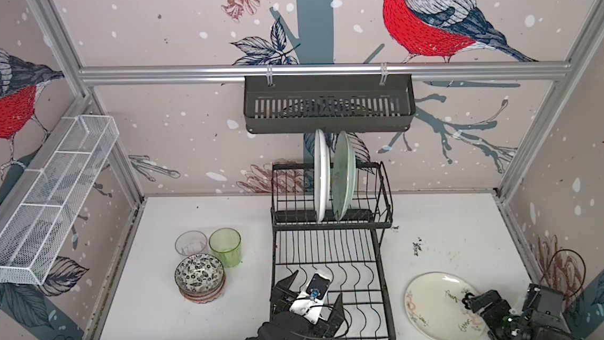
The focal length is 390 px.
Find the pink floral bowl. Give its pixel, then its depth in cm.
(195, 273), 98.7 cm
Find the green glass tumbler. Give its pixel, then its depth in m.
(225, 242), 1.019 m
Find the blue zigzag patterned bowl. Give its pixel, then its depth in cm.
(212, 299), 94.5 cm
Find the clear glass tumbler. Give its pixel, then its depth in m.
(191, 242), 1.066 m
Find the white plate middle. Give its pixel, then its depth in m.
(321, 157), 0.757 m
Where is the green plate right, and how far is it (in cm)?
(344, 175), 77.4 cm
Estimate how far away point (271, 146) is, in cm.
115.9
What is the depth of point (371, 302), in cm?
96.5
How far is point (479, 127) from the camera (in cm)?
110.1
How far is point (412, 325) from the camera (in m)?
0.93
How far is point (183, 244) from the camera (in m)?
1.04
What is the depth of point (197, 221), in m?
1.20
